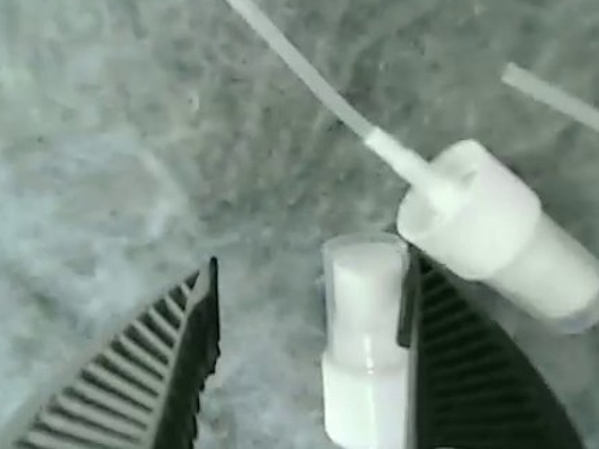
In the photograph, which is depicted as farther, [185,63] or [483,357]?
[185,63]

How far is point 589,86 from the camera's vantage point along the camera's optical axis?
0.128 metres

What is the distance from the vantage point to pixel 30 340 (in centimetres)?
14.3

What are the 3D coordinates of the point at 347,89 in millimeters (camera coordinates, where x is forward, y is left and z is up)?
(127, -10, 27)

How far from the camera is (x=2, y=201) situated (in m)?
0.134

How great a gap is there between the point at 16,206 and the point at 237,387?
0.063 meters

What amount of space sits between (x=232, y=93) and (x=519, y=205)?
60mm

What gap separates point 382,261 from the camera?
12.3 centimetres

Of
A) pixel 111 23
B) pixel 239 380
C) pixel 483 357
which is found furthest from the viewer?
pixel 239 380

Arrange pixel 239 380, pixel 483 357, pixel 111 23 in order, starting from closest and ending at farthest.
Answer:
pixel 483 357
pixel 111 23
pixel 239 380

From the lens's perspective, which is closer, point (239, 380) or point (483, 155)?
point (483, 155)

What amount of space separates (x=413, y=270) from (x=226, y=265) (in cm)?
4.0

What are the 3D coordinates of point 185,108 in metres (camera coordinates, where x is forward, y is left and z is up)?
(0.128, 0.023, 0.024)

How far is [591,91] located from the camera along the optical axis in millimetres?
128

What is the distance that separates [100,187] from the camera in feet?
0.436

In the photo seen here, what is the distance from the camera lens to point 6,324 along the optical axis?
142 millimetres

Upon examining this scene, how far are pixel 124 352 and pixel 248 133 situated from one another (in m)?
0.051

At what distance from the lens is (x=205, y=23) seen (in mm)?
124

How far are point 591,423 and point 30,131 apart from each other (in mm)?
141

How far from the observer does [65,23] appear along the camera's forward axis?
12.4cm

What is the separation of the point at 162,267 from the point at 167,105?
0.035 m

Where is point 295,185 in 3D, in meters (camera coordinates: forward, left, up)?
(0.133, 0.001, 0.008)
